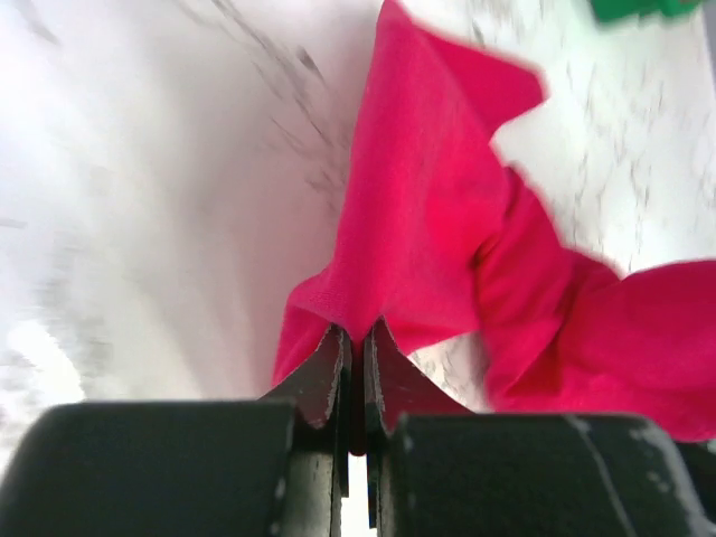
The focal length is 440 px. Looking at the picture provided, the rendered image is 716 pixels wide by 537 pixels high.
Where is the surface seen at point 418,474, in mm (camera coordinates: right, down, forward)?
(4, 15, 32)

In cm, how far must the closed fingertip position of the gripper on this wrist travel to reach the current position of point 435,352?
16.3

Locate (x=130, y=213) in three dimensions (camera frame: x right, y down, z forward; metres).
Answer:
(-0.111, -0.027, 0.207)

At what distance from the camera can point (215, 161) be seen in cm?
22.3

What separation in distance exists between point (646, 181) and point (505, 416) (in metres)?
0.445

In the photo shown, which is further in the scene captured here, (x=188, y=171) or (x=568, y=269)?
(x=568, y=269)

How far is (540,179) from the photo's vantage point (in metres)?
0.331

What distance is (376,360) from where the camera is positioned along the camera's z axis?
0.332ft

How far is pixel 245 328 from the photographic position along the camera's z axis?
0.238 m

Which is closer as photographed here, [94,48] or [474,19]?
[94,48]

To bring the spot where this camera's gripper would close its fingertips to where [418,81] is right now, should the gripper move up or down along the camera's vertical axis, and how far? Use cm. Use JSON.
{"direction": "up", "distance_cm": 9.7}

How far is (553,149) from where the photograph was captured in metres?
0.334

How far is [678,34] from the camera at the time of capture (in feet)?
1.300

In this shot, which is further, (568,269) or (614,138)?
(614,138)

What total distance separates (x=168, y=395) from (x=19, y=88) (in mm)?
153

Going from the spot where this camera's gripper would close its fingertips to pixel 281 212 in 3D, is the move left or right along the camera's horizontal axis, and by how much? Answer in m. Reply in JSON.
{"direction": "left", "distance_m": 0.044}

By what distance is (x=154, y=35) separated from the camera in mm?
205

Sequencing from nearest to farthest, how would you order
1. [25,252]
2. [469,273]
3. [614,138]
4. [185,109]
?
[25,252], [185,109], [469,273], [614,138]

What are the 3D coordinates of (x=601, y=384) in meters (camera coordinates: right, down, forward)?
(0.141, 0.068, 0.258)

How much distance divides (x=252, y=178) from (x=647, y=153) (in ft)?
1.168

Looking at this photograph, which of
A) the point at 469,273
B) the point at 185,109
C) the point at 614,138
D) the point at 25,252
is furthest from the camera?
the point at 614,138

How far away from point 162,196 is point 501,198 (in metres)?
0.187

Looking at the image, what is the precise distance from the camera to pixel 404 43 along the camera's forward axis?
0.593 ft

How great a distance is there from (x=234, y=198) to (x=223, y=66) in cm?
6.6

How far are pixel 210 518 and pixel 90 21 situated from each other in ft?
0.774

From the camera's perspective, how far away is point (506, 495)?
0.098 ft

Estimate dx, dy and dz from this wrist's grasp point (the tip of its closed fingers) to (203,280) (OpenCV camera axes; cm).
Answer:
(-8.1, -1.3, 7.6)
